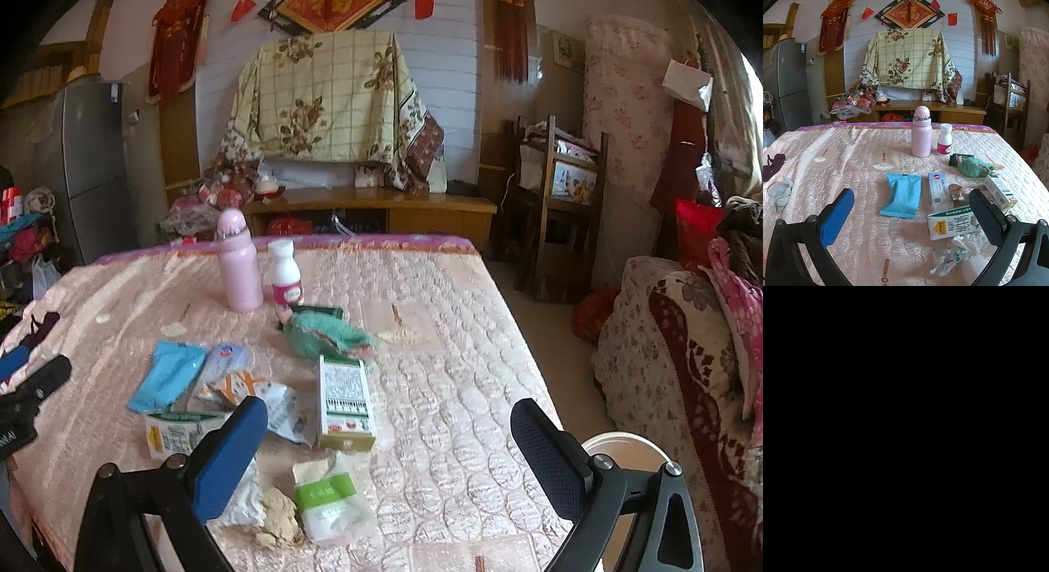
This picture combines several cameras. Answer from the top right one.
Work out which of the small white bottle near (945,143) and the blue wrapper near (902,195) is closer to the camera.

the blue wrapper

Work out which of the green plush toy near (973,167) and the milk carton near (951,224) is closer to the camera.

the milk carton

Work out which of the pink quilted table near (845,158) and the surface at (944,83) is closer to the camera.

the pink quilted table near (845,158)

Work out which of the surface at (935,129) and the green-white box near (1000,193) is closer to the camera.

the green-white box near (1000,193)

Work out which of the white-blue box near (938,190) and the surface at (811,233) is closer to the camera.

the surface at (811,233)

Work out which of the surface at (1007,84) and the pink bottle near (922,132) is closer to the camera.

the pink bottle near (922,132)

